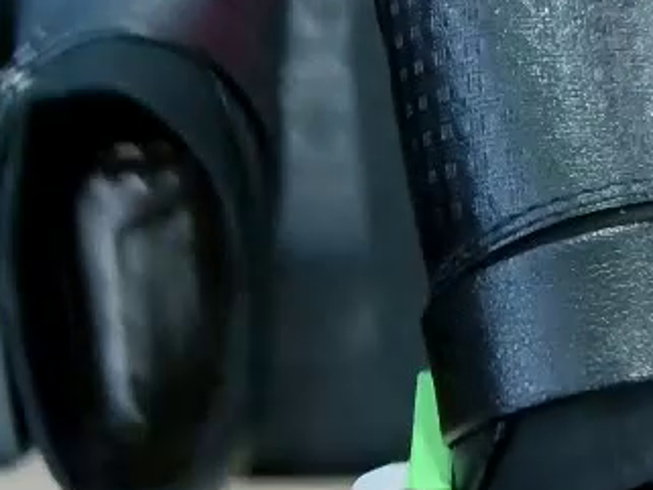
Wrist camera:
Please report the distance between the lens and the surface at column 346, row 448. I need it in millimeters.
261 millimeters.
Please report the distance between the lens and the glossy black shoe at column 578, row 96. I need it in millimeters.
94 millimeters.
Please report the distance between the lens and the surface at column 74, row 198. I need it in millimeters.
187 millimeters.
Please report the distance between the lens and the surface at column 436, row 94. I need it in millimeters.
107 millimeters.
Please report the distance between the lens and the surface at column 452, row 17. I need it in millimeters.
104 millimeters.
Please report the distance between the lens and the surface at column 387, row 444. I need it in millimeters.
261 millimeters.
